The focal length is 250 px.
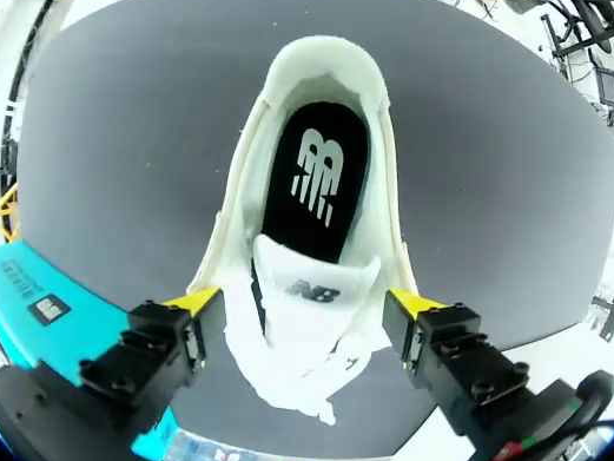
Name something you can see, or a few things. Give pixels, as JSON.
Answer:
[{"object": "tongue", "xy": [315, 281]}, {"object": "insole", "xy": [315, 168]}]

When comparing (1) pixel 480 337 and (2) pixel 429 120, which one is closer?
(1) pixel 480 337

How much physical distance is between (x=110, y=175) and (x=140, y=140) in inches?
2.29

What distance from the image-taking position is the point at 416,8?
0.494 ft

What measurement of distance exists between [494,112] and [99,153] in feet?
1.38

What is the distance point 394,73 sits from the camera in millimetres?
171

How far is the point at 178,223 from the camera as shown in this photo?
8.22 inches

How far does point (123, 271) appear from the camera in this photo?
0.23 metres

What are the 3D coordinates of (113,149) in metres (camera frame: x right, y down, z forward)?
(-0.205, -0.079, 0.193)

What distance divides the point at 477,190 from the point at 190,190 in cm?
26.6

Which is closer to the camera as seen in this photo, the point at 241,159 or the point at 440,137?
the point at 241,159

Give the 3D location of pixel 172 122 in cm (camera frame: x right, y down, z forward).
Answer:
(-12.3, -9.5, 18.6)

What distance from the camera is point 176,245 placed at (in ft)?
0.70

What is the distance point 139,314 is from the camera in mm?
70

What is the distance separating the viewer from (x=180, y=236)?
21.2cm

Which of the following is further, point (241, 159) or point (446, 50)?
point (446, 50)

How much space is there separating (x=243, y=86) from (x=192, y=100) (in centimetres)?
4.9

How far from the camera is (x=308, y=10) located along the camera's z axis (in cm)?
15.7
